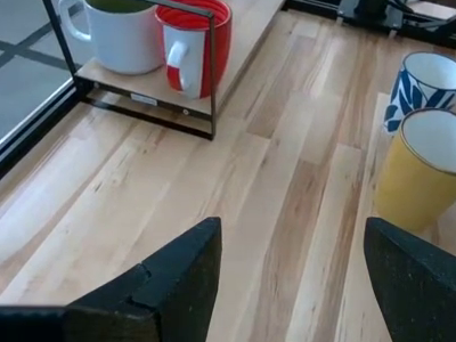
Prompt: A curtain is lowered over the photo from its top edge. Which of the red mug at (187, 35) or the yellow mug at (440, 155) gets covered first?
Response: The red mug

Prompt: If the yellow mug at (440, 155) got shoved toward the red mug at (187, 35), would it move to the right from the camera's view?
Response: No

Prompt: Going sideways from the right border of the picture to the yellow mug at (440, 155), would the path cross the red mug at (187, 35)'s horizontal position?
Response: No

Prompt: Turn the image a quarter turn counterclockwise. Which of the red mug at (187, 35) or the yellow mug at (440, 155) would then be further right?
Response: The yellow mug

